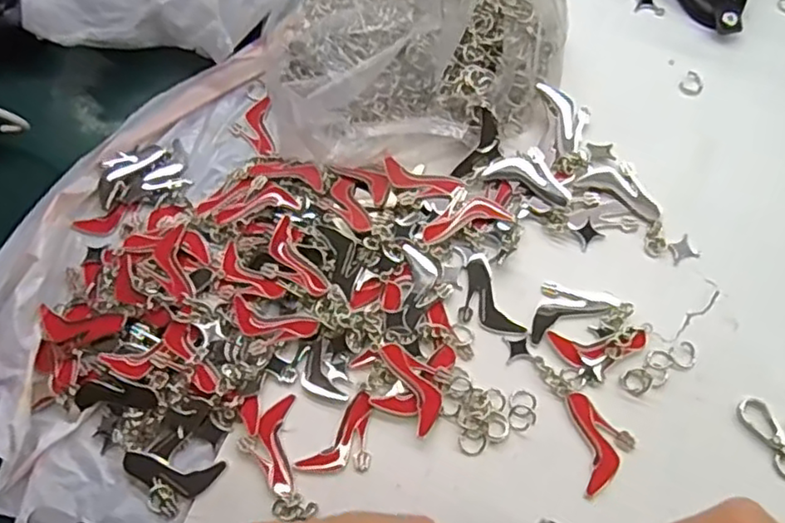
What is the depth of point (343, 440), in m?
0.302
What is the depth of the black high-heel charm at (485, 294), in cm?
32.9
